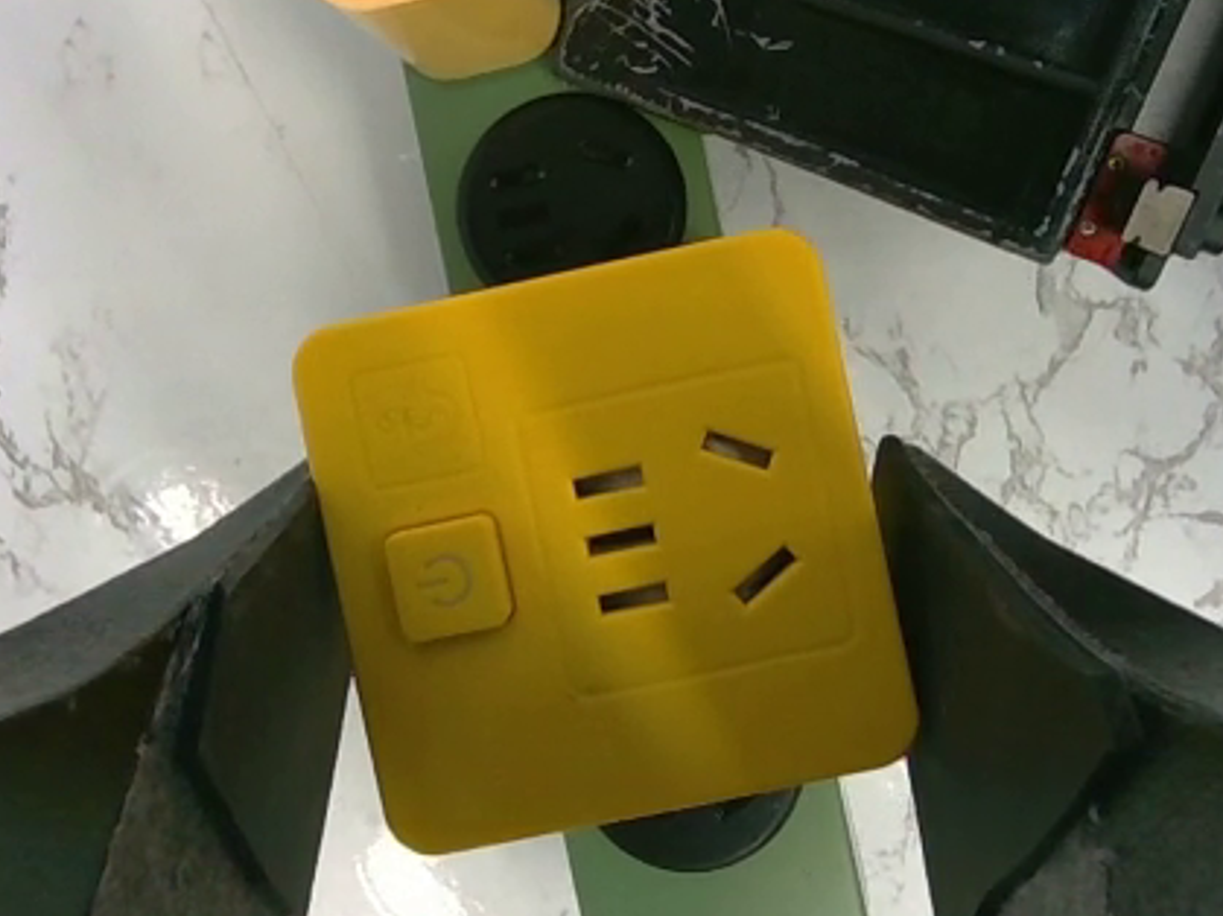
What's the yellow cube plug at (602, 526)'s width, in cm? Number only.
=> 5.7
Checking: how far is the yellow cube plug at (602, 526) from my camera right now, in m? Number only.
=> 0.120
